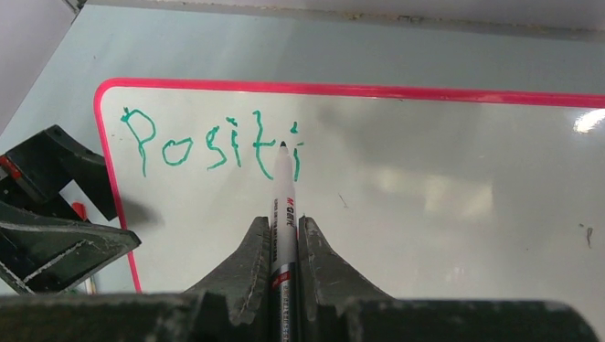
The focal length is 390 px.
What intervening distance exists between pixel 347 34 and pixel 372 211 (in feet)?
1.225

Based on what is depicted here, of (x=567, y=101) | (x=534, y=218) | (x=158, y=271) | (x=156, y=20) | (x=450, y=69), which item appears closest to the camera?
(x=567, y=101)

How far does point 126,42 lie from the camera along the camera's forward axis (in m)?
0.644

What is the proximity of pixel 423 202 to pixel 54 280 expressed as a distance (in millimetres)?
257

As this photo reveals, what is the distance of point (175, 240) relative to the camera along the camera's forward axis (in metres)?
0.300

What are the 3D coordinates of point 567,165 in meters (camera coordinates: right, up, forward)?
(0.130, 0.002, 0.196)

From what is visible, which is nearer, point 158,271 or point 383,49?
point 158,271

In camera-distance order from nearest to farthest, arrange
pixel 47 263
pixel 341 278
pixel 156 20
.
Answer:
pixel 341 278 < pixel 47 263 < pixel 156 20

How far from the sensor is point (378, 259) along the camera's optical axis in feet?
0.820

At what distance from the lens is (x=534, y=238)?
21.5cm

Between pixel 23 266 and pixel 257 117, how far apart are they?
19.2 centimetres

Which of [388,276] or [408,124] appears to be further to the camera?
[388,276]

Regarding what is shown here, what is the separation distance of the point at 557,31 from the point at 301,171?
0.432 m

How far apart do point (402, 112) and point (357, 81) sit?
1.003 ft

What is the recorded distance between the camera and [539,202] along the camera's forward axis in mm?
207

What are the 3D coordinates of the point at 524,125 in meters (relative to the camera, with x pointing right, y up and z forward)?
(0.108, 0.022, 0.195)

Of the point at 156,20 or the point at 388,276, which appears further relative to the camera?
the point at 156,20

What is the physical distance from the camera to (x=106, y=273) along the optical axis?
46.7 cm

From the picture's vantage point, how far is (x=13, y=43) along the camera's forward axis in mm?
669

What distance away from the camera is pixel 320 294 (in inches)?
2.99

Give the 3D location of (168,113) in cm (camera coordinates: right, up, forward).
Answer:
(-8.9, 3.8, 25.9)

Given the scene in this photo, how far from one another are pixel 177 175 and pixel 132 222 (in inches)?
2.78

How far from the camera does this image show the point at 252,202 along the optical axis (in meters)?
0.264
